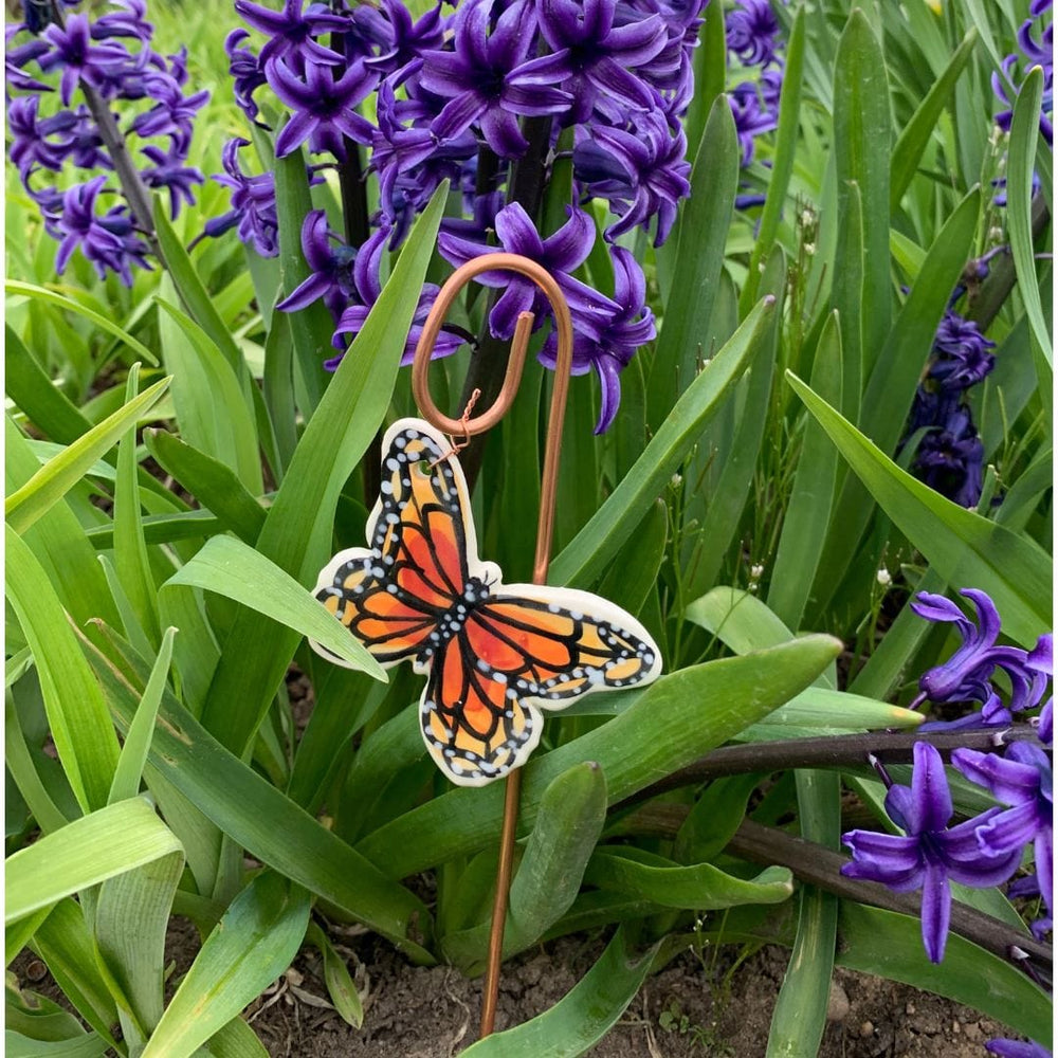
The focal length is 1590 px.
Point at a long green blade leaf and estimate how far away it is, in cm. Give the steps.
Position in the image: (947, 530)
Edge pixels: (786, 376), (1049, 619)
Span in pixels = √((1049 - 786)² + (619 - 376)²) = 358 px
Physical span ≈ 9.5 cm
Depth = focal length · physical span / span in pixels = 1590 · 9.5 / 358 = 42.2 cm
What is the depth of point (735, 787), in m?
0.423
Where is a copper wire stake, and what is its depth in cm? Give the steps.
Position in the image: (544, 502)
Edge pixels: (491, 1031), (502, 253)
Span in pixels = √((502 - 491)² + (1031 - 253)²) = 778 px
Physical span ≈ 18.4 cm
Depth = focal length · physical span / span in pixels = 1590 · 18.4 / 778 = 37.6 cm
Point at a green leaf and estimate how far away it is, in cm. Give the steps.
Position in the image: (321, 486)
Edge pixels: (223, 740), (443, 185)
Span in pixels = √((443 - 223)² + (740 - 185)²) = 597 px
Physical span ≈ 15.3 cm
Depth = focal length · physical span / span in pixels = 1590 · 15.3 / 597 = 40.7 cm
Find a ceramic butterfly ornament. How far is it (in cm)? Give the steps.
Position in the image: (470, 619)
Edge pixels: (375, 505), (549, 708)
Span in pixels = √((549 - 375)² + (708 - 505)²) = 267 px
Physical span ≈ 6.5 cm
Depth = focal length · physical span / span in pixels = 1590 · 6.5 / 267 = 38.7 cm
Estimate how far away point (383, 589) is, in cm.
39.1
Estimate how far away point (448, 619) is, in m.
0.391
